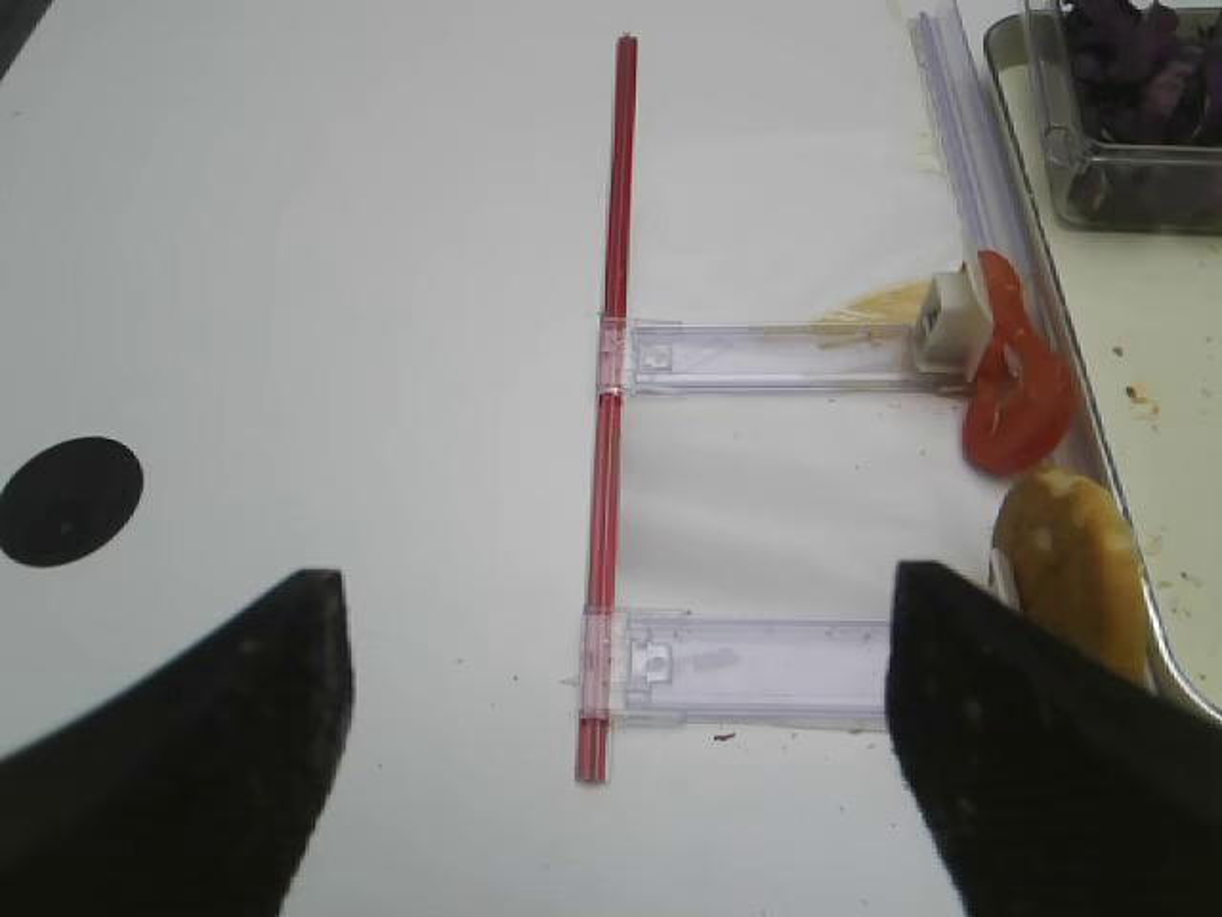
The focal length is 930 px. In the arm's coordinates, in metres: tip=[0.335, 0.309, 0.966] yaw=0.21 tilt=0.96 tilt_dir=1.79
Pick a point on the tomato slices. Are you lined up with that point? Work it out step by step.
Tomato slices: at (1012, 383)
Going straight down, the gripper lands at: (628, 874)
Error right in the image ≈ 0.155 m
Error up in the image ≈ 0.168 m
Image right, in the arm's axes = (cos(yaw), sin(yaw)) = (cos(0.21), sin(0.21)) = (0.978, 0.208)
Image up, in the arm's axes = (-sin(yaw), cos(yaw)) = (-0.208, 0.978)
Move = error right · image right + error up · image up = 0.155 · (0.978, 0.208) + 0.168 · (-0.208, 0.978) = (0.117, 0.197) m
Target = tip + move = (0.335, 0.309) + (0.117, 0.197) = (0.452, 0.506) m
Distance to move = √(0.117² + 0.197²) = 0.229 m
Lined up (within 0.02 m)? 0.229 ≥ 0.02, so no
